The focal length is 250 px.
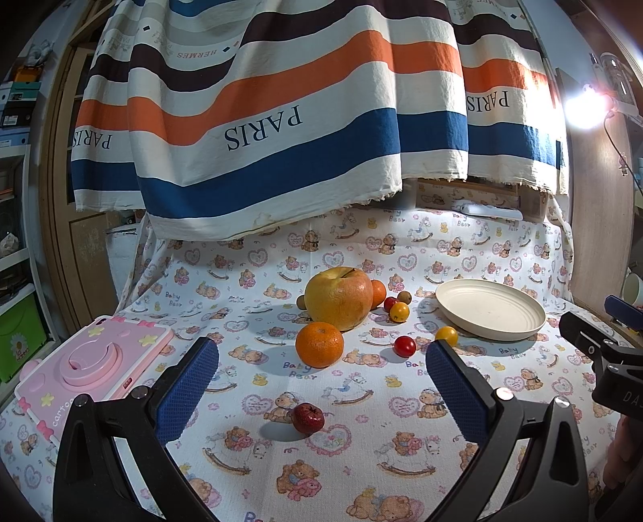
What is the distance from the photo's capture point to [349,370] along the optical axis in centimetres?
23.9

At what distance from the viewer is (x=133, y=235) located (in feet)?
1.39

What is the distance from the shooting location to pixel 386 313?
0.35m

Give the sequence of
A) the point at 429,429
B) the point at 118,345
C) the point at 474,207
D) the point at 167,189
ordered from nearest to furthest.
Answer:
the point at 429,429 < the point at 118,345 < the point at 167,189 < the point at 474,207

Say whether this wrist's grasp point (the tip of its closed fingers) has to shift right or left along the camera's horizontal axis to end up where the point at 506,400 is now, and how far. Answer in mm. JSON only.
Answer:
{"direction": "right", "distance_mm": 59}

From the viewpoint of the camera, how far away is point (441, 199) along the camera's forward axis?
479 millimetres

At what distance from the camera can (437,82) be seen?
272 millimetres

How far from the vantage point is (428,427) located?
0.16 metres

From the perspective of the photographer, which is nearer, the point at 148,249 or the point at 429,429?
the point at 429,429

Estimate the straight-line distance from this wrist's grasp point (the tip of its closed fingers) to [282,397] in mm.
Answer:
113

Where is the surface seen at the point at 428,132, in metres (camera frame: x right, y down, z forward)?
(0.167, -0.210, 0.314)

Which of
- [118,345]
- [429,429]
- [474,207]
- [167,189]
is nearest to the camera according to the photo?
[429,429]

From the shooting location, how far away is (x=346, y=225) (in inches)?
15.68

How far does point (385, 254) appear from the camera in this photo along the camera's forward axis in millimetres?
414

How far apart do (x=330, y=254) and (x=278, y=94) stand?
0.28 metres

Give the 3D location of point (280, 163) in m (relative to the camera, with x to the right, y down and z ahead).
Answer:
(-0.058, -0.150, 0.330)

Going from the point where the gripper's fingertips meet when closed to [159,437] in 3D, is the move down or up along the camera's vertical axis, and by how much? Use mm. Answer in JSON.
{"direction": "down", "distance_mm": 17}

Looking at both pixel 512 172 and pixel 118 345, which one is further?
pixel 512 172

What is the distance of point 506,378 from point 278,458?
23.7 centimetres

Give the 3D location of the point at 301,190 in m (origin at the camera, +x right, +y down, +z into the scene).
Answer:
(-0.027, -0.109, 0.335)

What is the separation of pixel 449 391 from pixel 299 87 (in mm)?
400

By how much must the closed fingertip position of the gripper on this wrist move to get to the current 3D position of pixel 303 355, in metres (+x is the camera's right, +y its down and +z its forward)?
(-0.016, 0.051, 0.102)

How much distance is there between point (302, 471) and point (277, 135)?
0.39 metres

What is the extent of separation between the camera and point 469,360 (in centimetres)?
23.1

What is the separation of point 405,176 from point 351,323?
240 mm

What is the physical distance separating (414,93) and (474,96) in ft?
0.61

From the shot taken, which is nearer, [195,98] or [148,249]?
[195,98]
